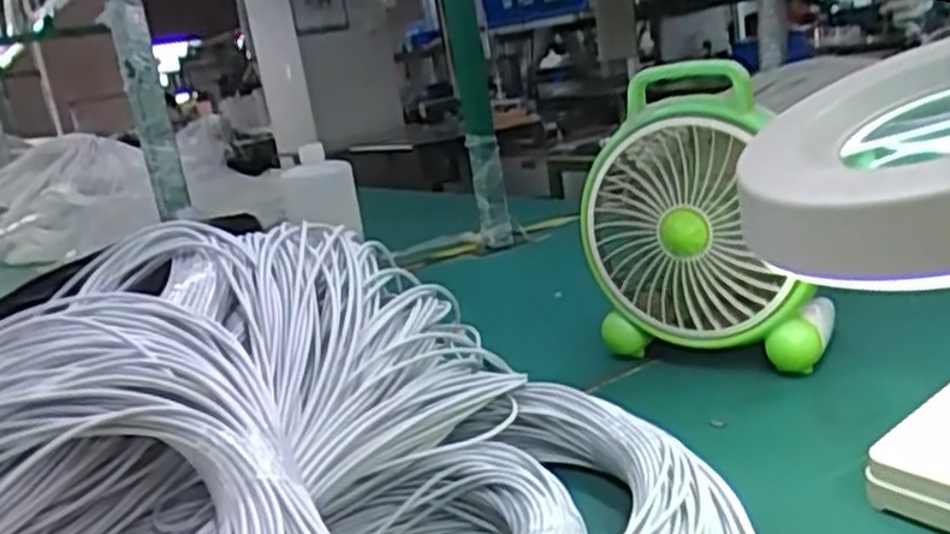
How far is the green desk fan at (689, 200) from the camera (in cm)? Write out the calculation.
Edges: (707, 58), (707, 349)
True size ≈ 25.3 cm
Size in the image = 349 - 58 = 291 px
Focal length ≈ 850 px
Distance from the camera = focal length · true size / size in the image = 850 · 25.3 / 291 = 73.9 cm
